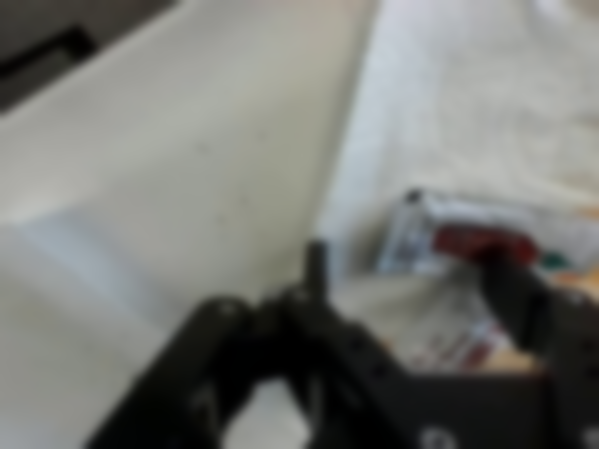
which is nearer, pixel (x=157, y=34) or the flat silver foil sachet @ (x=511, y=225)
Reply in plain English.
Pixel (x=157, y=34) sits closer.

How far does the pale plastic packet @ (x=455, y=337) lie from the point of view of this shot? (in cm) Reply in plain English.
18.2 cm from the camera.

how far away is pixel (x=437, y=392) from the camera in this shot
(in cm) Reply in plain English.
That's 8.9 cm.

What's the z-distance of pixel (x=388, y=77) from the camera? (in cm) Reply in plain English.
It's about 12.8 cm away.

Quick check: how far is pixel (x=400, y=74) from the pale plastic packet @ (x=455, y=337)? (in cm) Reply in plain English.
roughly 10.9 cm

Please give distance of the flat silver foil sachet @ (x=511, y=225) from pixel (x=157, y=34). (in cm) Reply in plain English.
About 12.7 cm, straight-line.

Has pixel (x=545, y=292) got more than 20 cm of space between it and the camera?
no

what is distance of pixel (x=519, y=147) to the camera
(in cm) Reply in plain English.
I'd say 13.9 cm.

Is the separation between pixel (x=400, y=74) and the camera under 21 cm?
yes

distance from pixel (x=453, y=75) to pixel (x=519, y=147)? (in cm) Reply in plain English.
Straight line: 3.3 cm.

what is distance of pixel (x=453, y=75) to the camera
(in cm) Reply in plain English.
It's roughly 12.7 cm from the lens.

